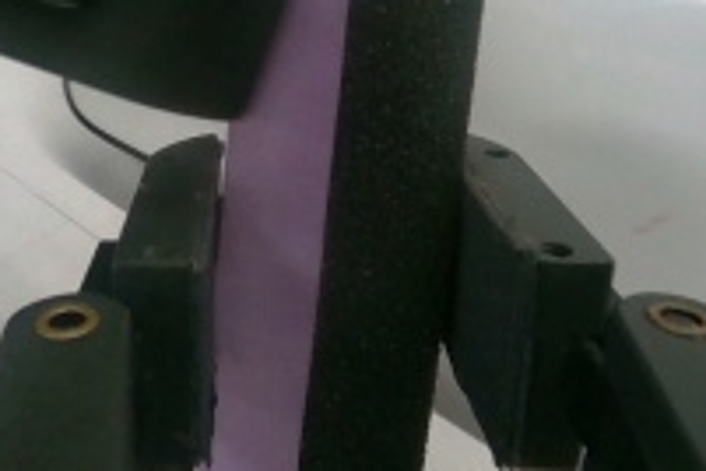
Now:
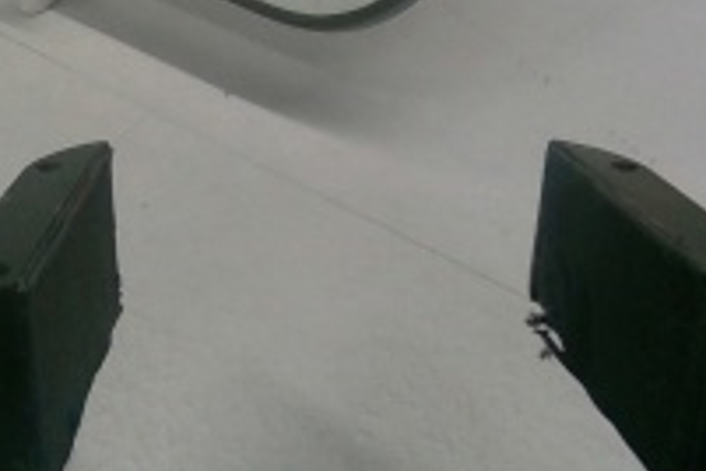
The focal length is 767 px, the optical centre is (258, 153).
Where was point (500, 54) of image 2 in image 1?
out of view
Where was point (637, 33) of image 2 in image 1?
out of view
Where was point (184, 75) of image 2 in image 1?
out of view
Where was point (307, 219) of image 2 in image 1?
out of view
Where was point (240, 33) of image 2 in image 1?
out of view
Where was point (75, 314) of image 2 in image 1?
on the gripper
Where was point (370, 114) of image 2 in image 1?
out of view
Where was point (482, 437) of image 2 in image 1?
out of view
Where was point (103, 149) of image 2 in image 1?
on the gripper
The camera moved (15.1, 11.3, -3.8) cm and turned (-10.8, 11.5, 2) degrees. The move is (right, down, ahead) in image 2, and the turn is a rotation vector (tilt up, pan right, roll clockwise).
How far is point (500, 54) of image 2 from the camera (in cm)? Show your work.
Match in image 1: out of view, so can't triangulate
Depth by eye ~ 22.0 cm
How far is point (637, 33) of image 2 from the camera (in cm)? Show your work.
Match in image 1: out of view, so can't triangulate
Depth by eye ~ 22.8 cm
